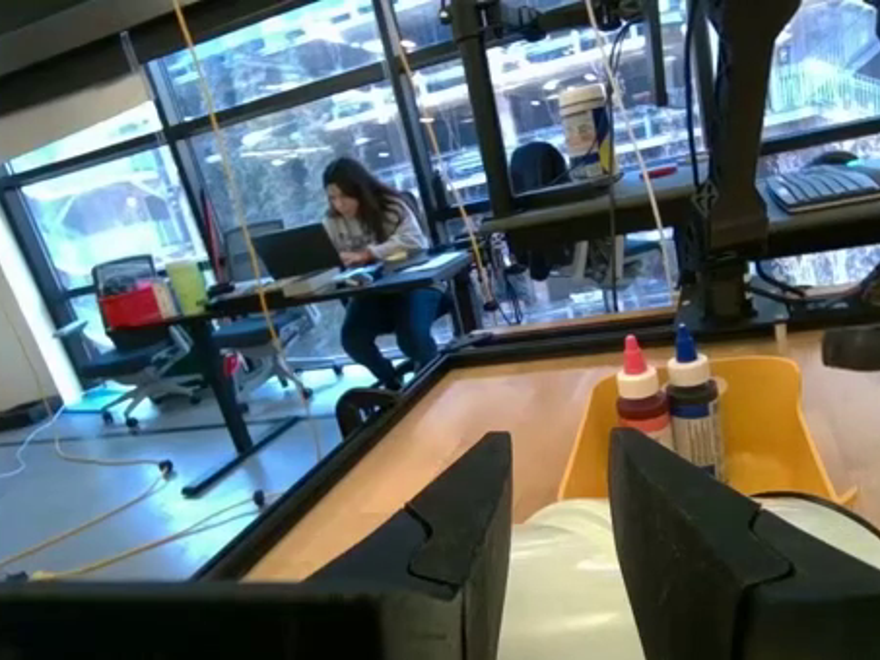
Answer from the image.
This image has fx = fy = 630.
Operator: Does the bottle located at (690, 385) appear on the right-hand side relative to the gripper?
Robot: Yes
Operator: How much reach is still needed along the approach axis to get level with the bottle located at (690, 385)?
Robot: 312 mm
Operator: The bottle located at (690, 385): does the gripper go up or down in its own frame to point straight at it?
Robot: Down
